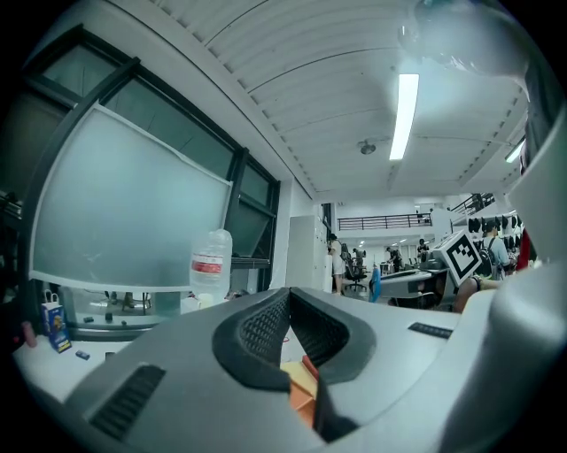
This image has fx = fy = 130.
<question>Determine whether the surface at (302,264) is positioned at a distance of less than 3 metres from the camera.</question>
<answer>yep</answer>
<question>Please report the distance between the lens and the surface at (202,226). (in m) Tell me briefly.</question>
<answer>Depth: 1.22 metres.</answer>
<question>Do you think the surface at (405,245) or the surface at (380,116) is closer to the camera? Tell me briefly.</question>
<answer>Looks like the surface at (380,116).</answer>
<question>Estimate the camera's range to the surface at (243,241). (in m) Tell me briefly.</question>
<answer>Roughly 1.91 metres.</answer>
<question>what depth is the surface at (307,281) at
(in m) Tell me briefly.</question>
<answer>It's 1.74 metres away.</answer>
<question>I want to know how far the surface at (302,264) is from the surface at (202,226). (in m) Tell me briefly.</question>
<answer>Estimated: 1.36 metres.</answer>
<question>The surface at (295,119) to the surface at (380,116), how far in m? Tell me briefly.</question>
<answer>It comes to 1.08 metres.</answer>
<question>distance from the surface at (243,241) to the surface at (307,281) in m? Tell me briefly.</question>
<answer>Approximately 1.09 metres.</answer>
